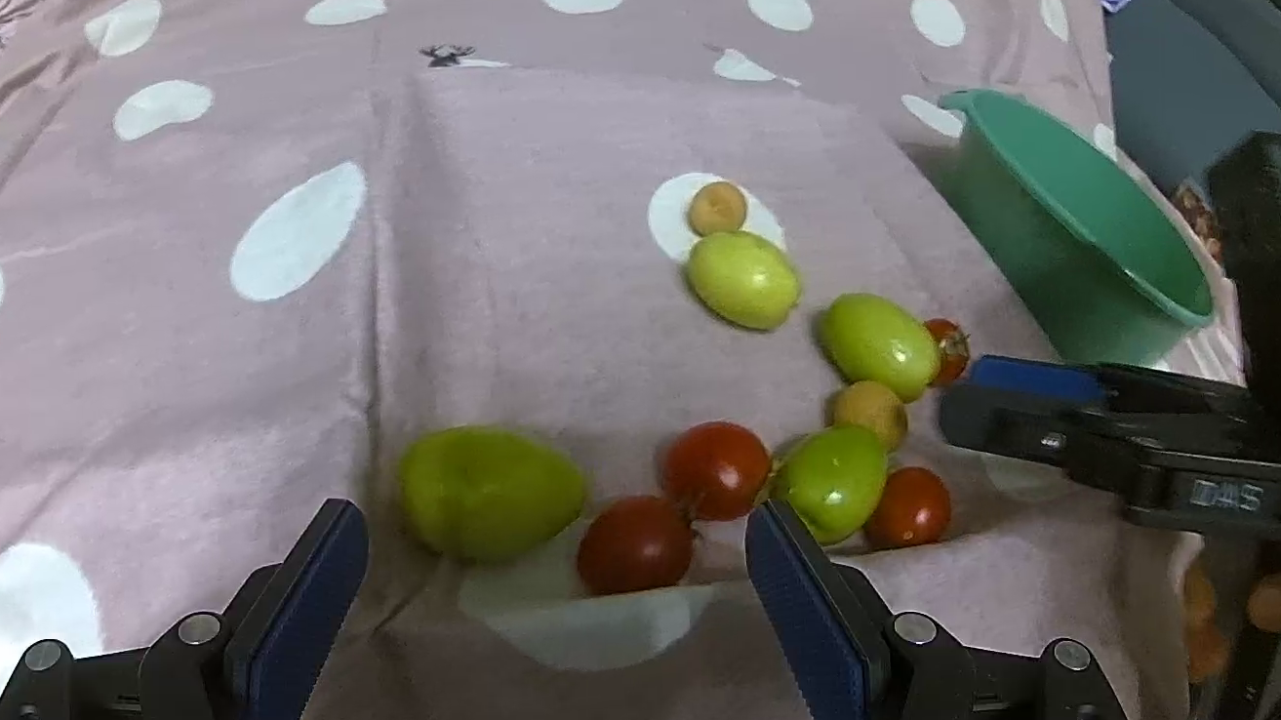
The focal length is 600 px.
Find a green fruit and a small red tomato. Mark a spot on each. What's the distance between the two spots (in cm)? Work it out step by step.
Green fruit: pixel (486, 496), depth: about 14.3 cm
Small red tomato: pixel (638, 543), depth: about 14.8 cm
Offset in the image plane: about 4.1 cm
Depth offset = 14.8 - 14.3 = 0.5 cm
Total distance = sqrt(offset in the image plane^2 + depth offset^2) = sqrt(4.1^2 + 0.5^2) = 4.1 cm
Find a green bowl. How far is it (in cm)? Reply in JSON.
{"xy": [1022, 205], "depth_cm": 21.4}
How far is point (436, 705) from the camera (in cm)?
10.9
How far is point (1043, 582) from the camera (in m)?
0.139
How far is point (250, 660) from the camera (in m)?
0.063
